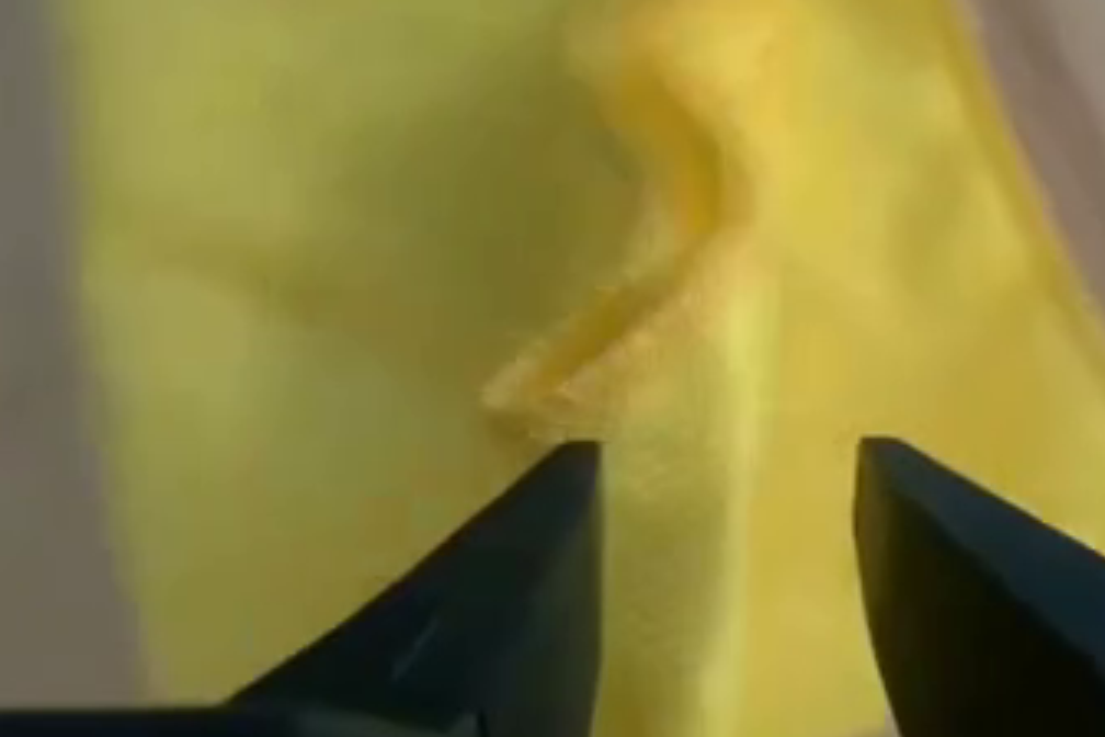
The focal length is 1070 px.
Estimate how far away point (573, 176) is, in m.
0.189
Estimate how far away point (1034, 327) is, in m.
0.185
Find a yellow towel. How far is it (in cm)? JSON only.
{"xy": [550, 162], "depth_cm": 19.0}
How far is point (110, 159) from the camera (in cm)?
19.1
